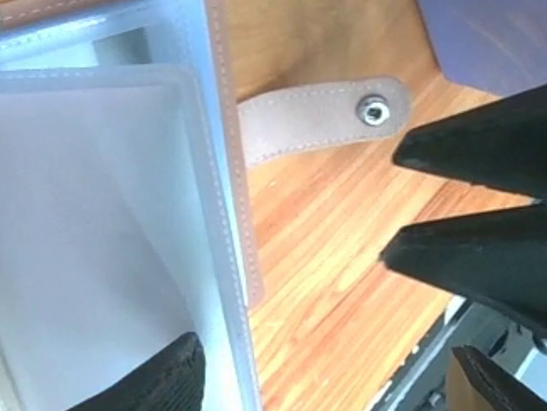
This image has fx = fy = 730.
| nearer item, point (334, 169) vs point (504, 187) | point (504, 187) |
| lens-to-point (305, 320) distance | 26.9 centimeters |
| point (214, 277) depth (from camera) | 13.3 centimeters |
